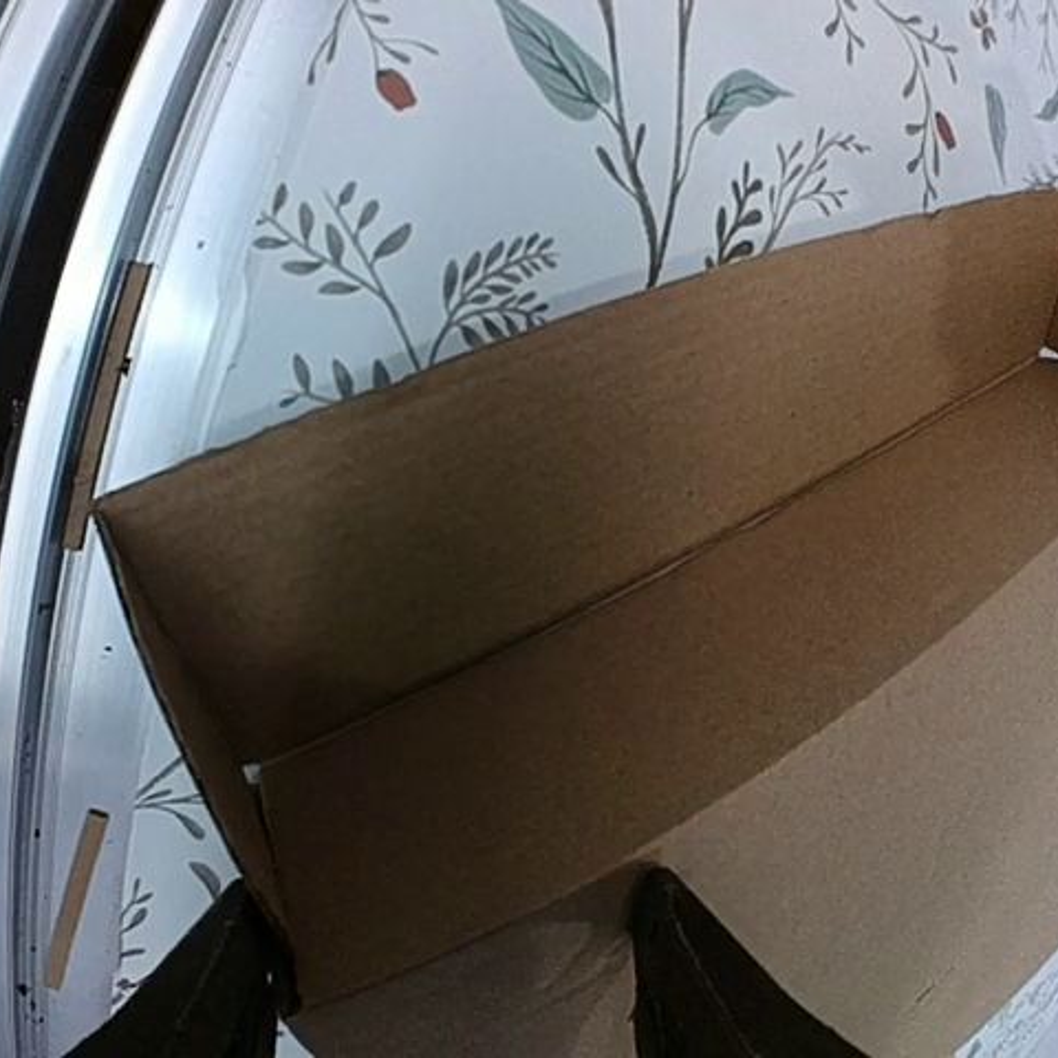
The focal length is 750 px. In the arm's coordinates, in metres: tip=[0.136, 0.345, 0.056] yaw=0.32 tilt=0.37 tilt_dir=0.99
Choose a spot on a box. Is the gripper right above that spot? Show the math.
Box: pixel (735, 578)
Going straight down, the gripper lands at: (450, 912)
Offset right in the picture: about 0.064 m
Offset up in the picture: about 0.034 m
Picture right, in the arm's axes = (cos(yaw), sin(yaw)) = (cos(0.32), sin(0.32)) = (0.949, 0.315)
Picture up, in the arm's axes = (-sin(yaw), cos(yaw)) = (-0.315, 0.949)
Move = offset right * picture right + offset up * picture up = 0.064 * (0.949, 0.315) + 0.034 * (-0.315, 0.949) = (0.050, 0.052) m
Target = tip + move = (0.136, 0.345) + (0.050, 0.052) = (0.186, 0.397) m
Length of the move = sqrt(0.050^2 + 0.052^2) = 0.072 m
Lined up (within 0.02 m)? 0.072 >= 0.02, so no
